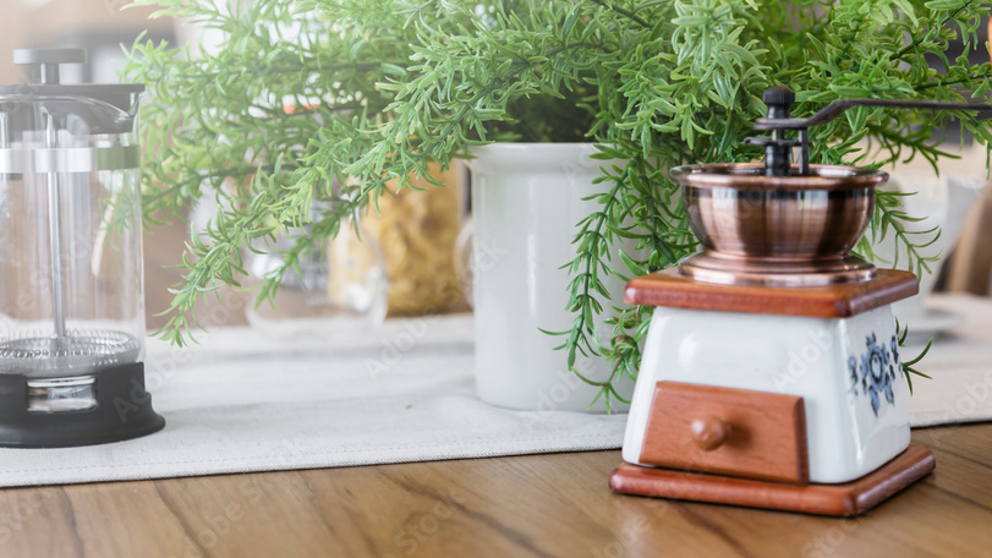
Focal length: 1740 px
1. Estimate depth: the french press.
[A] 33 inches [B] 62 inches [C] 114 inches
A
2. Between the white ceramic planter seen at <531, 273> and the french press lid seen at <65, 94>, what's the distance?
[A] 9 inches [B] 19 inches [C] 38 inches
A
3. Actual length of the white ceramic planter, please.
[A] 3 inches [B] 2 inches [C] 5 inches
C
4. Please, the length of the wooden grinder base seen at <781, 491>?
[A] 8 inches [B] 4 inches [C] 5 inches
C
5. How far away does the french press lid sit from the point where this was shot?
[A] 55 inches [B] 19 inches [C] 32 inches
C
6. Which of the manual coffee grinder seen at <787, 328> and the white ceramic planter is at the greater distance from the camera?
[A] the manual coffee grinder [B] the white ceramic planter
B
